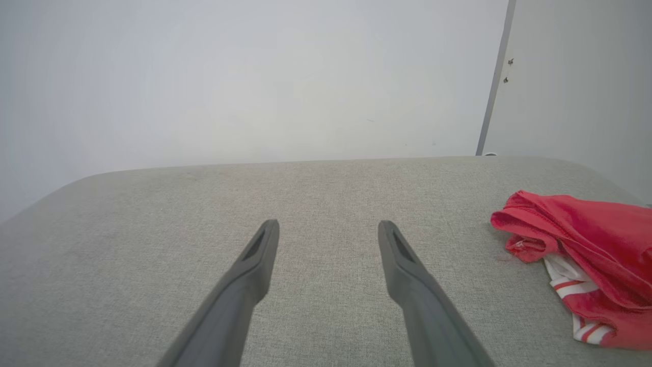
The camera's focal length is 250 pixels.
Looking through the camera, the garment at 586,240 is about 190 millimetres away.
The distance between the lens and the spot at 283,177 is 418 millimetres.
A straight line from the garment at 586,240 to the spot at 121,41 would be 863 millimetres long.
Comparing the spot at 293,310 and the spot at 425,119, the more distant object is the spot at 425,119.
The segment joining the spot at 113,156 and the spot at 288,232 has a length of 768 millimetres.
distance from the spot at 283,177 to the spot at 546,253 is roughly 337 millimetres
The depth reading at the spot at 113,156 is 751 millimetres.
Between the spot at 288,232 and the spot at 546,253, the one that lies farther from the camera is the spot at 288,232.
